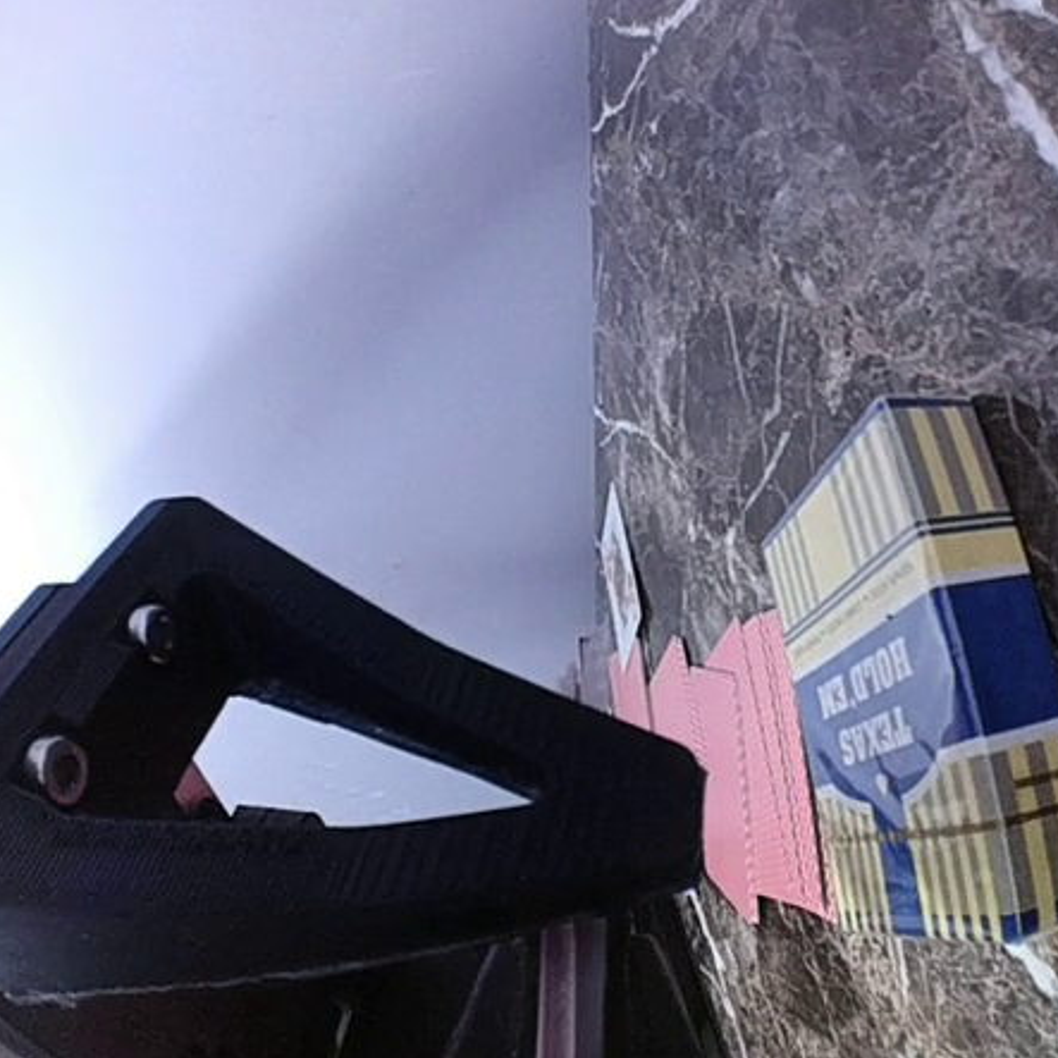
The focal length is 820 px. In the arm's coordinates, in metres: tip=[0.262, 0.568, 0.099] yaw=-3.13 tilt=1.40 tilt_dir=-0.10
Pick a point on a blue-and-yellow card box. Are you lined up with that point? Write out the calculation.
Blue-and-yellow card box: pixel (939, 736)
Spot straight below the gripper: (998, 879)
Gap right in the picture ≈ -0.022 m
Gap up in the picture ≈ 0.013 m
Picture right, in the arm's axes = (cos(yaw), sin(yaw)) = (cos(-3.13), sin(-3.13)) = (-1.000, -0.012)
Picture up, in the arm's axes = (-sin(yaw), cos(yaw)) = (0.012, -1.000)
Move = gap right * picture right + gap up * picture up = -0.022 * (-1.000, -0.012) + 0.013 * (0.012, -1.000) = (0.022, -0.013) m
Goal = tip + move = (0.262, 0.568) + (0.022, -0.013) = (0.284, 0.555) m
Distance to move = sqrt(0.022^2 + (-0.013)^2) = 0.026 m
Lined up (within 0.02 m)? 0.026 >= 0.02, so no
